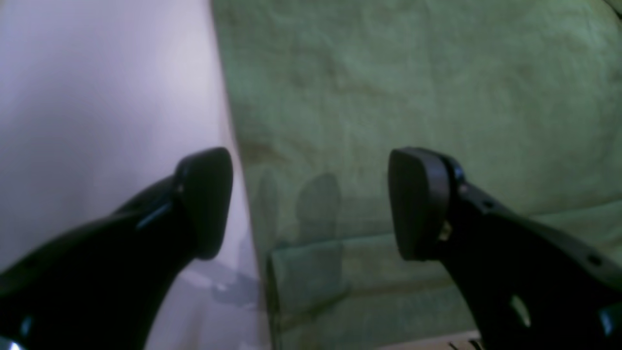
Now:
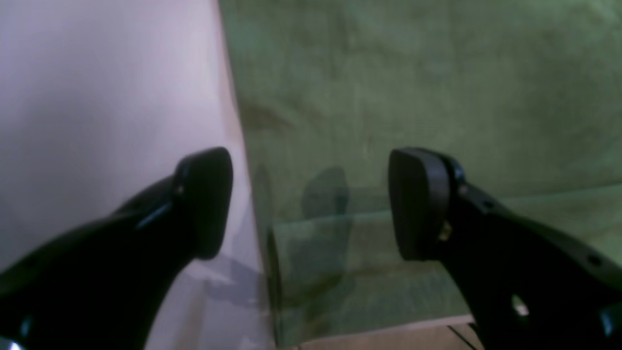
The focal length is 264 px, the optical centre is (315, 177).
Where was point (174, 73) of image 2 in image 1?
[179, 115]
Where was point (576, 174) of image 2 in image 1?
[555, 196]
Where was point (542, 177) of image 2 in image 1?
[523, 200]
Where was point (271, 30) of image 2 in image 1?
[268, 74]
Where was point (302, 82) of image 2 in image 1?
[296, 120]
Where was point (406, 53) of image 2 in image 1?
[392, 90]
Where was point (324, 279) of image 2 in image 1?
[321, 301]
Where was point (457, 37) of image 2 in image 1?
[438, 75]
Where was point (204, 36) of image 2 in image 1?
[207, 82]
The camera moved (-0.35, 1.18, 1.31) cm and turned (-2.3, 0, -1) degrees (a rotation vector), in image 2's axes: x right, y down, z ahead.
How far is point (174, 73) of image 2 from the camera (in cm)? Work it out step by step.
Same point in image 1: (179, 115)
Lens distortion: small
Without the rotation = (179, 115) rotated by (2.3, 0, 1) degrees = (179, 101)
Parallax in y = 101 − 73 = 28 px
Pixels from centre = 101 − 177 = -76 px
Depth = (focal length × move down − pixels from centre × move ahead) / parallax = (264 × 1.18 − (-76) × 1.31) / 28 = (311.52 − (-99.56)) / 28 = 411.08 / 28 = 14.7 cm
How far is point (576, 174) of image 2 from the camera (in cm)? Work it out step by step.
Same point in image 1: (555, 196)
Lens distortion: small
Without the rotation = (555, 196) rotated by (2.3, 0, 1) degrees = (554, 190)
Parallax in x = 554 − 576 = -22 px
Pixels from centre = 554 − 315 = 239 px
Depth = (focal length × move right − pixels from centre × move ahead) / parallax = (264 × (-0.35) − 239 × 1.31) / (-22) = (-92.4 − 313.09) / (-22) = -405.49 / (-22) = 18.4 cm
